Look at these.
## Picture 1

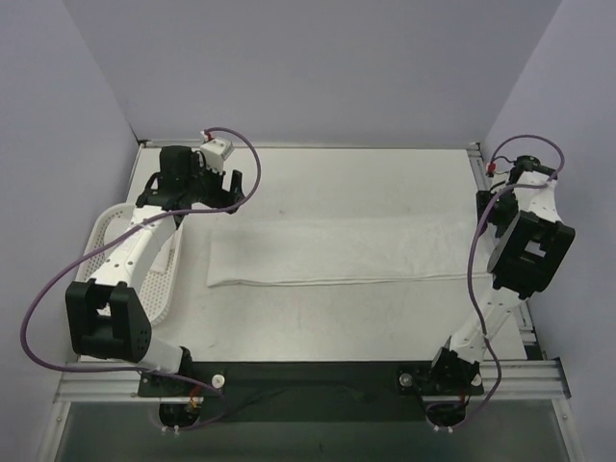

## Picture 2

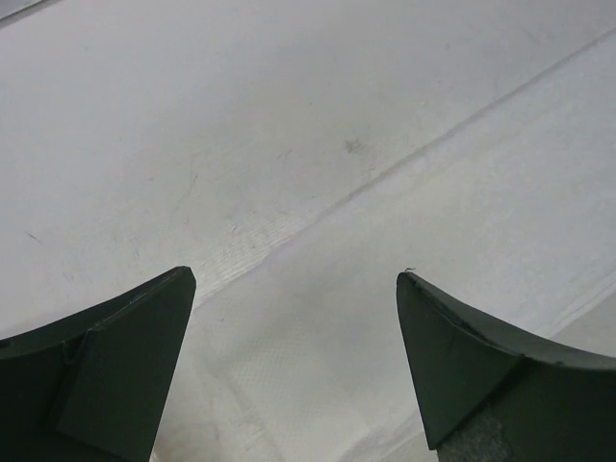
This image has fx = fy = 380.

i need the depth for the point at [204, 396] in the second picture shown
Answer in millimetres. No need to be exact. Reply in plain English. 320 millimetres, roughly.
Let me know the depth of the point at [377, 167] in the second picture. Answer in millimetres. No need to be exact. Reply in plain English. Somewhere near 352 millimetres.
